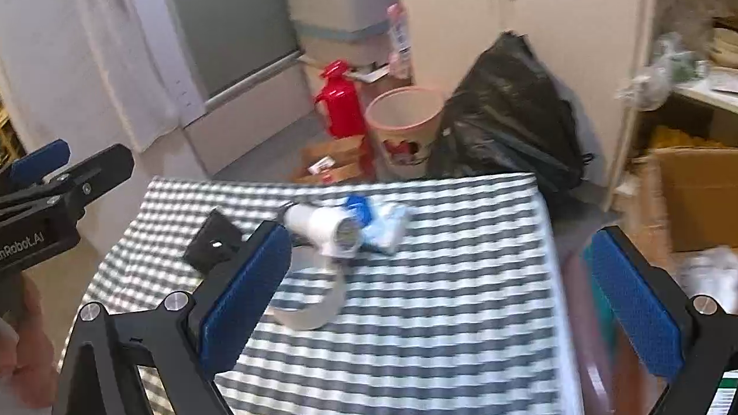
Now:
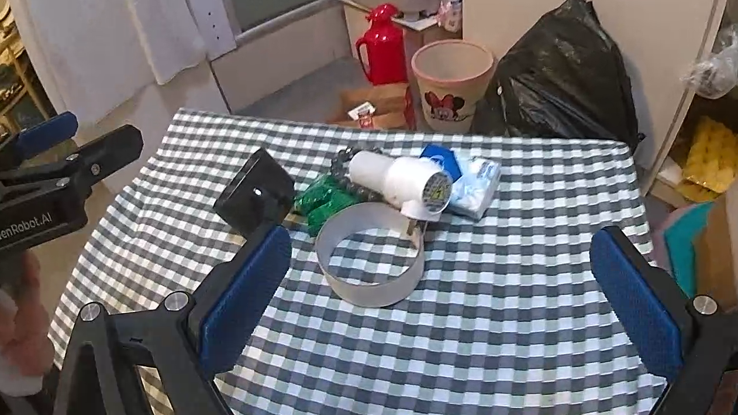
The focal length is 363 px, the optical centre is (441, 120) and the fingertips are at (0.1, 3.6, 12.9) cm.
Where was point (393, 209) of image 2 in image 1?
[317, 250]
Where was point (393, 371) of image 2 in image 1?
[322, 380]
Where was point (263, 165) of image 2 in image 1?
[217, 222]
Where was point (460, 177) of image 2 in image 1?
[372, 220]
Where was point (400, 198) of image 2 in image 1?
[319, 241]
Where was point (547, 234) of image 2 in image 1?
[452, 262]
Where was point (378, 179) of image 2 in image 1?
[303, 227]
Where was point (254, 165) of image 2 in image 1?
[209, 222]
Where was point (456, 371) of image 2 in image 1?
[371, 379]
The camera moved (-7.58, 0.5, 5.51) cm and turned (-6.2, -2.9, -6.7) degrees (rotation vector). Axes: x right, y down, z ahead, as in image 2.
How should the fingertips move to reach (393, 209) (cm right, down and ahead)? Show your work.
Match in image 1: (317, 250)
Lens distortion: too large to triangulate
Depth by eye: about 28.5 cm
Right of the camera: about -3.9 cm
Down from the camera: about 7.1 cm
From the fingertips = (right, down, depth) - fingertips = (-3.9, 7.1, 28.5) - (0.1, 3.6, 12.9) = (-4.0, 3.5, 15.6) cm
Between the fingers? no
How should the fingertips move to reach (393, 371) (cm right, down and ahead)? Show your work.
Match in image 1: (322, 380)
Lens distortion: too large to triangulate
Depth by eye: about 20.1 cm
Right of the camera: about -3.3 cm
Down from the camera: about 17.0 cm
From the fingertips = (right, down, depth) - fingertips = (-3.3, 17.0, 20.1) - (0.1, 3.6, 12.9) = (-3.4, 13.4, 7.2) cm
Between the fingers? no
